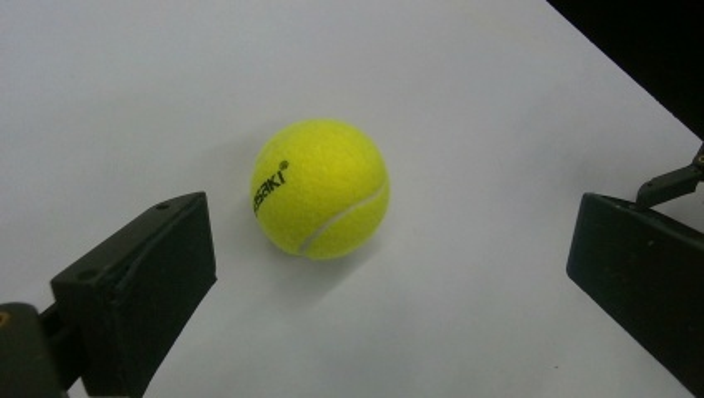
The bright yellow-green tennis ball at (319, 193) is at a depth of 14.3 cm.
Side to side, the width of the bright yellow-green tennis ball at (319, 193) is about 6.1 cm.
